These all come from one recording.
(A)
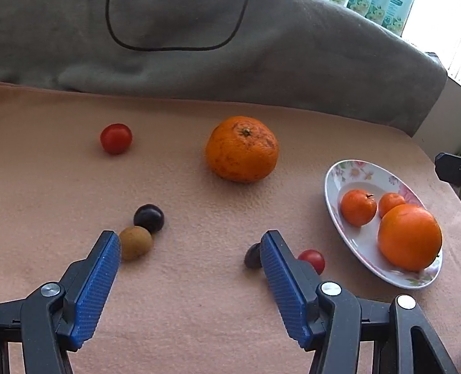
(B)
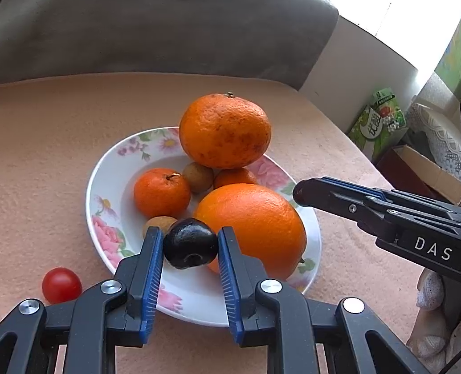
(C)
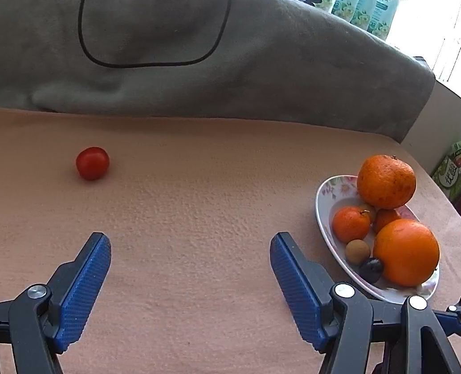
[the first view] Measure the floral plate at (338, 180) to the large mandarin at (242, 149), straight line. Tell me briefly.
The distance is about 12.8 cm.

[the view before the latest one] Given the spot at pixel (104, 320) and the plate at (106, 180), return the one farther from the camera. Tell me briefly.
It's the plate at (106, 180).

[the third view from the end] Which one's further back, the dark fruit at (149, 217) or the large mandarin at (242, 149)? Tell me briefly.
The more distant is the large mandarin.

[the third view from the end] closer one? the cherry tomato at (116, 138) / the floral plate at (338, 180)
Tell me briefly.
The cherry tomato is in front.

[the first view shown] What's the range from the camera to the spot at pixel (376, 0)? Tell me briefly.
Approximately 45.9 cm.

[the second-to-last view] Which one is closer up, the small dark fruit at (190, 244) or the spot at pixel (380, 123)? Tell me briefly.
The small dark fruit at (190, 244), I think.

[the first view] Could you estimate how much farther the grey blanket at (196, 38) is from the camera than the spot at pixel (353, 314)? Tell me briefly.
Close to 21.8 cm.

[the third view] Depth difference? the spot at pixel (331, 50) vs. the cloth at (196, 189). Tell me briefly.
I'd say 5.6 cm.

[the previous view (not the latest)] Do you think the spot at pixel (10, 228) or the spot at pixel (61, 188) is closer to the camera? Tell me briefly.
The spot at pixel (10, 228) is the nearer one.

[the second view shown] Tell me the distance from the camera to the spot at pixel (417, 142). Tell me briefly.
The camera is 92.0 cm from the spot at pixel (417, 142).

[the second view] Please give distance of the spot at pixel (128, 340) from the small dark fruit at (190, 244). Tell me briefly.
5.4 cm

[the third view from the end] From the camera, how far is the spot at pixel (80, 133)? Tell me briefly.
The depth is 26.4 cm.

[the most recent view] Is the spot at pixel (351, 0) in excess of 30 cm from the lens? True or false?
True.

